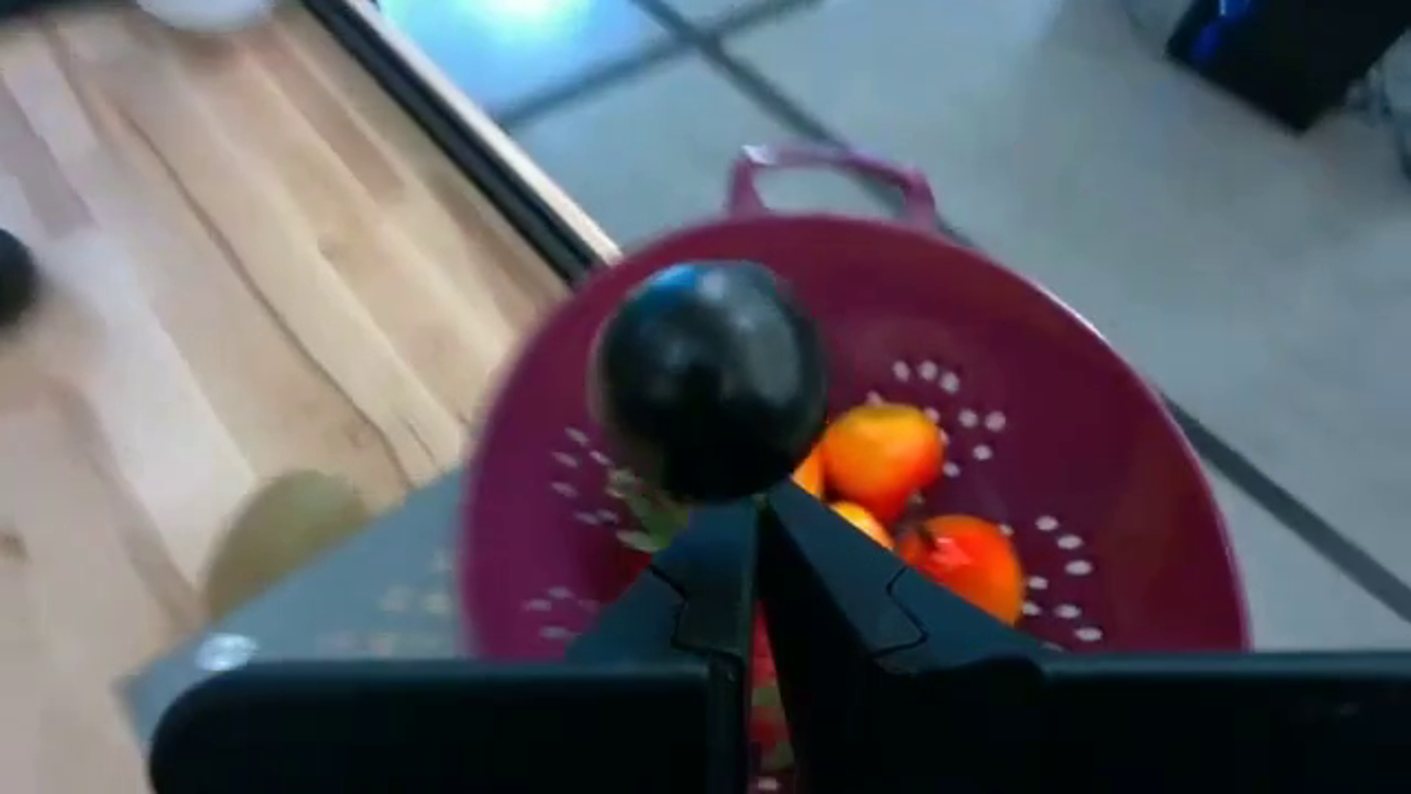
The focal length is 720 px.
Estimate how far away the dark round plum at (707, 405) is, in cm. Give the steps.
True size ~ 2.5 cm
Edges: (707, 263), (707, 499)
Size in pixels = 499 - 263 = 236 px
Depth = focal length * true size / size in pixels = 720 * 2.5 / 236 = 7.6 cm
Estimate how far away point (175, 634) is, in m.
0.30
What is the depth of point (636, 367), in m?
0.07
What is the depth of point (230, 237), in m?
0.41
